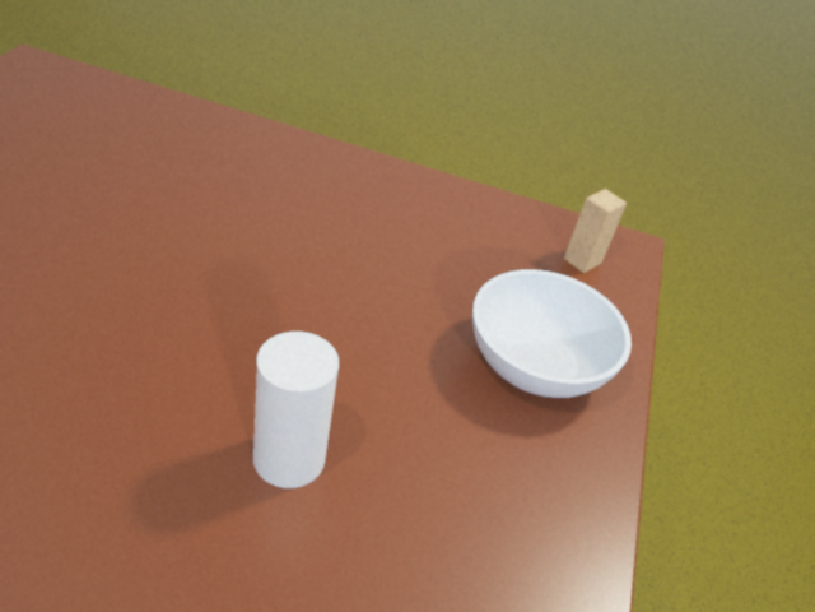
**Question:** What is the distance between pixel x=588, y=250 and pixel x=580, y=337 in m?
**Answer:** 0.086 m

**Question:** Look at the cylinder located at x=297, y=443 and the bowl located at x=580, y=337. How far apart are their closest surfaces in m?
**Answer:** 0.109 m

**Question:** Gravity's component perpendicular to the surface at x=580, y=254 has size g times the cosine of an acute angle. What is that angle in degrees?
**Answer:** 90 deg

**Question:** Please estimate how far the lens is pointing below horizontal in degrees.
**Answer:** 42 deg

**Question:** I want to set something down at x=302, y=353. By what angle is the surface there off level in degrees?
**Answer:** 0 deg

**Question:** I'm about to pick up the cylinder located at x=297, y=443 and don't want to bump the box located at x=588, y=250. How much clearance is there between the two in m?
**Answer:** 0.260 m

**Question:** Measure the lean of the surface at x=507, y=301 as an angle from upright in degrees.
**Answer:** 30 deg

